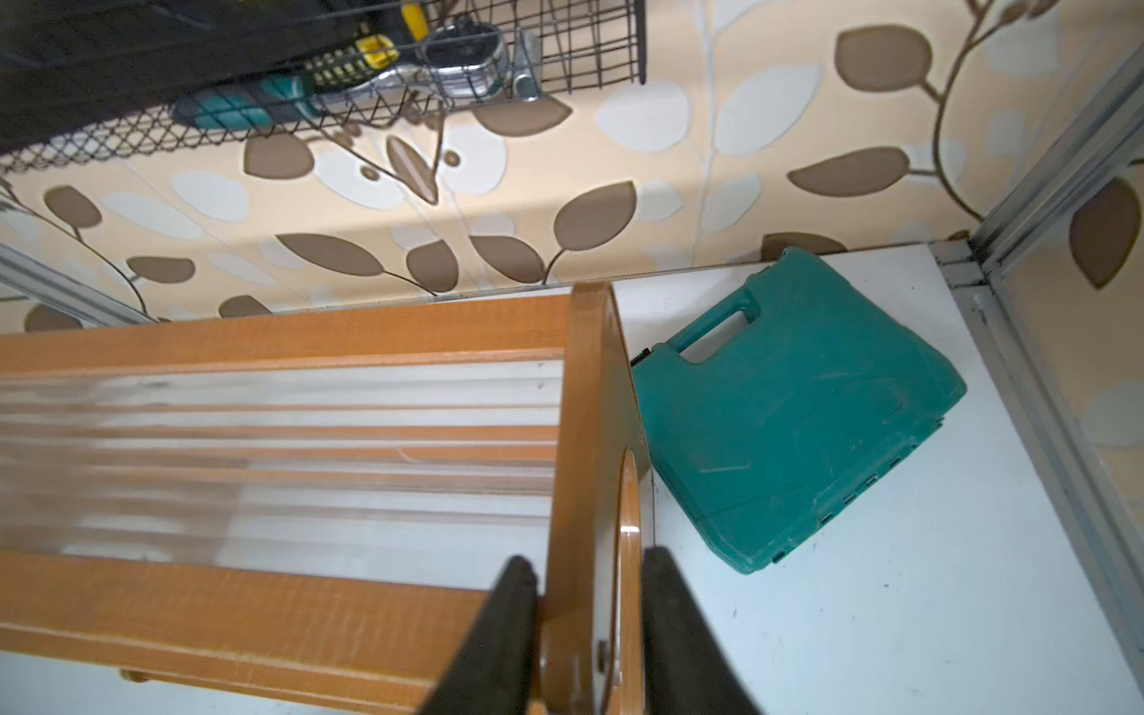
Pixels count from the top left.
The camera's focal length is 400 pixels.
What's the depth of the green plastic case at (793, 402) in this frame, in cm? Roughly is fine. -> Close to 34 centimetres.
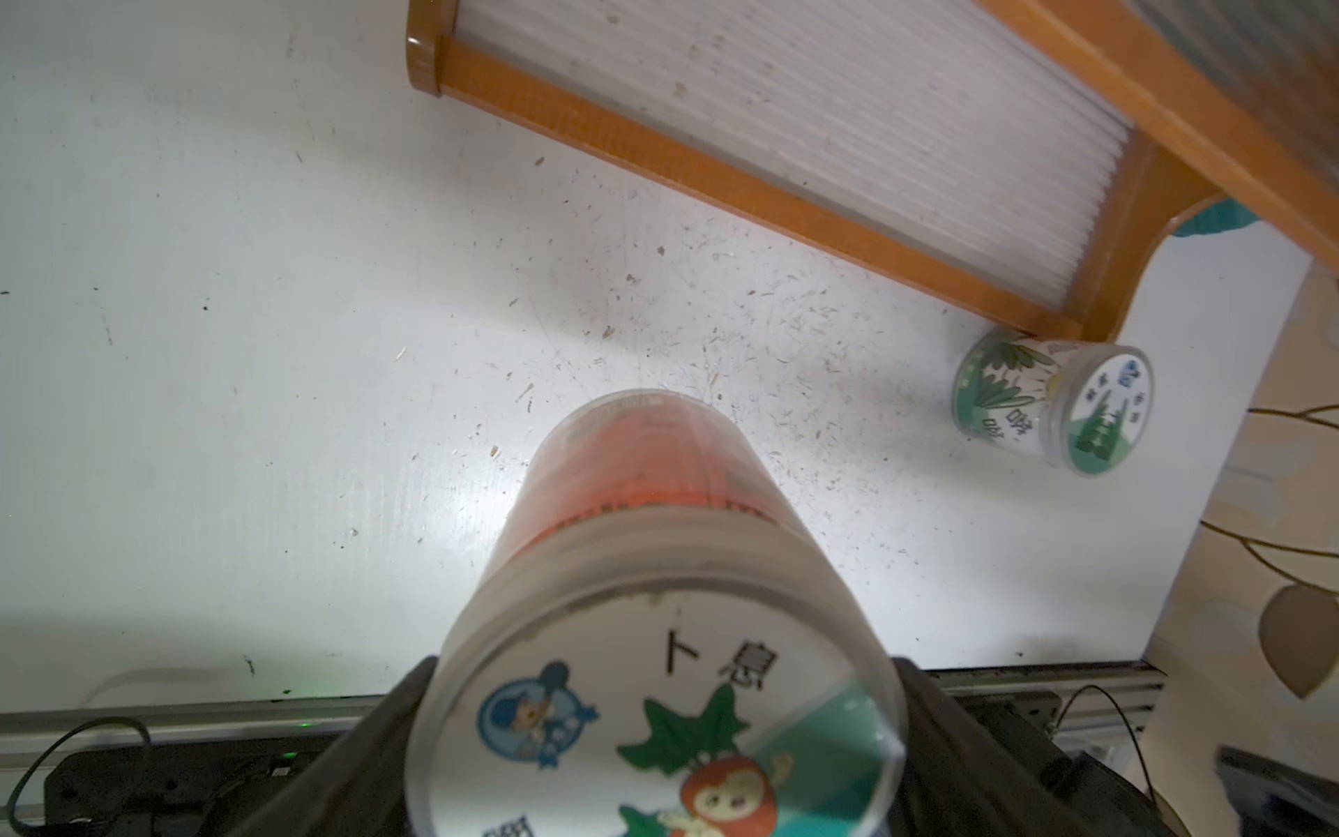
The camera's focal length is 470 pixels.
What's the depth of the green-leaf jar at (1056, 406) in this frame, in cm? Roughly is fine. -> Close to 30 centimetres.
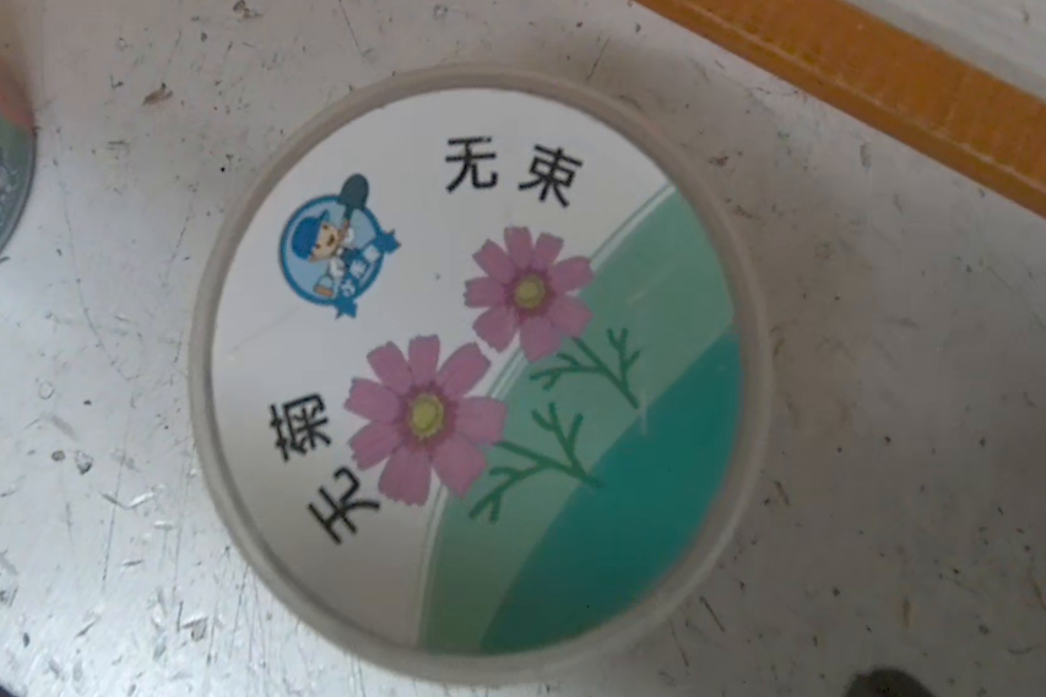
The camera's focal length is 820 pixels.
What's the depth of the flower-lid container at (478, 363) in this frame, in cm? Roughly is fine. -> Close to 12 centimetres.
